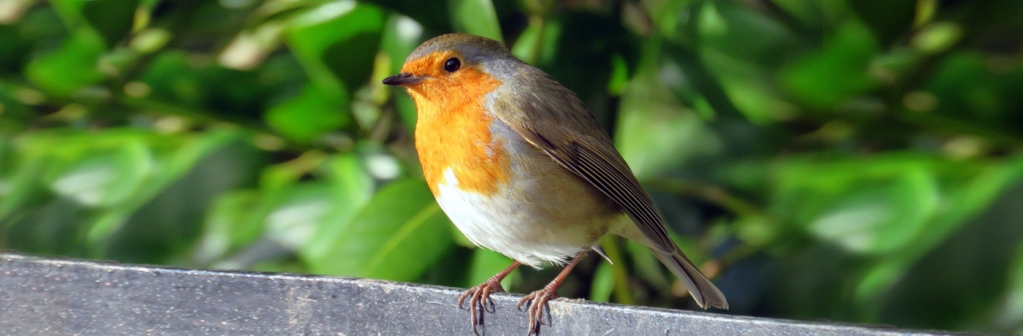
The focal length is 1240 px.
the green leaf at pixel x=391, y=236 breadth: 34 mm
